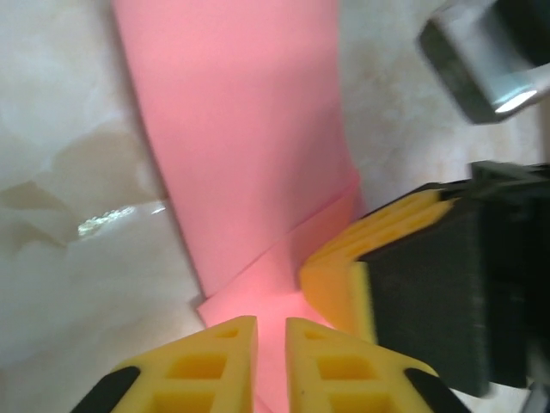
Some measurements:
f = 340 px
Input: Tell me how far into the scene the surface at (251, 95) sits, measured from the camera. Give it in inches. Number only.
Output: 5.3
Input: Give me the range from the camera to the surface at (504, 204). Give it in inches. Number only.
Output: 3.7
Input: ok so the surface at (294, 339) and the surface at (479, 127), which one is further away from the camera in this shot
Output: surface at (479, 127)
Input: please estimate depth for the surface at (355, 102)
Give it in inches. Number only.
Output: 6.8
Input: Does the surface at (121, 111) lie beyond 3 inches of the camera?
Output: yes
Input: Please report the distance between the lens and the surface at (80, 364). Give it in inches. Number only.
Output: 3.8
